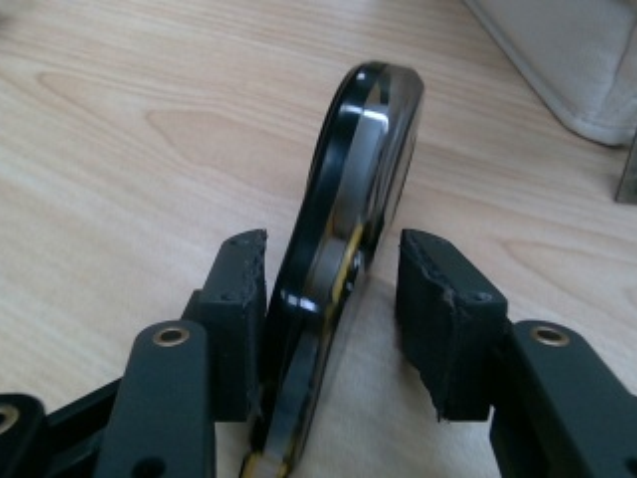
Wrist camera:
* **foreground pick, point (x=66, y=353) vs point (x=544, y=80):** Point (x=66, y=353)
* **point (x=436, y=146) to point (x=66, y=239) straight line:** 120 millimetres
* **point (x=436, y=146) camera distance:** 142 millimetres
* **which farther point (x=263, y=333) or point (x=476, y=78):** Point (x=476, y=78)
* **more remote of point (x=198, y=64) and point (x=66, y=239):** Point (x=198, y=64)
